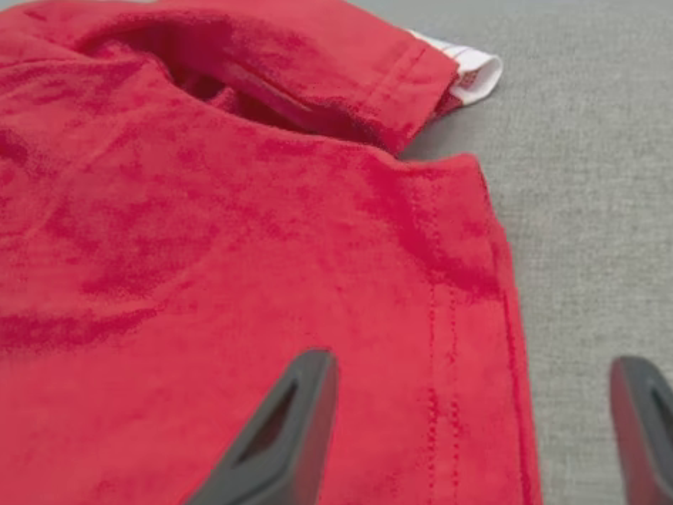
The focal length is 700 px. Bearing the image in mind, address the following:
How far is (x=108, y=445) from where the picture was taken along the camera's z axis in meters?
0.16

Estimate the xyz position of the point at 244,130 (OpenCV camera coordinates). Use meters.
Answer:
(-0.024, -0.032, 0.201)

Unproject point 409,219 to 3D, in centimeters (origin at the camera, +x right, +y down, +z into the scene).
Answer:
(1.9, -0.9, 18.2)

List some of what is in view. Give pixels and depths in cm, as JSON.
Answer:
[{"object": "red hem", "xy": [484, 474], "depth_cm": 12.8}]

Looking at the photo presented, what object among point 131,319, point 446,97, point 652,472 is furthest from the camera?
point 446,97

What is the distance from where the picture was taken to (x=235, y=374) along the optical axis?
0.17 metres

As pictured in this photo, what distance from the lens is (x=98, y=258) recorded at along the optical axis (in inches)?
7.89

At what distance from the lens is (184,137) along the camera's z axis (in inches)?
7.95

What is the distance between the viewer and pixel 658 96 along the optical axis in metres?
0.23

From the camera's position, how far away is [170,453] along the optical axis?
0.16 metres

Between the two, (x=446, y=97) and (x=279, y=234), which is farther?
(x=446, y=97)

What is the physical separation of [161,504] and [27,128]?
0.11 m

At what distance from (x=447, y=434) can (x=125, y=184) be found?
0.11 metres

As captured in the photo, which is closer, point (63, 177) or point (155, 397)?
point (155, 397)

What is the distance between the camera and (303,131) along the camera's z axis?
21.3 cm

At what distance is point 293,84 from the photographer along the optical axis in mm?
206

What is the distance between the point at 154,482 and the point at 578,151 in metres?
0.15

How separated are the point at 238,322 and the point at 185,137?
54 mm
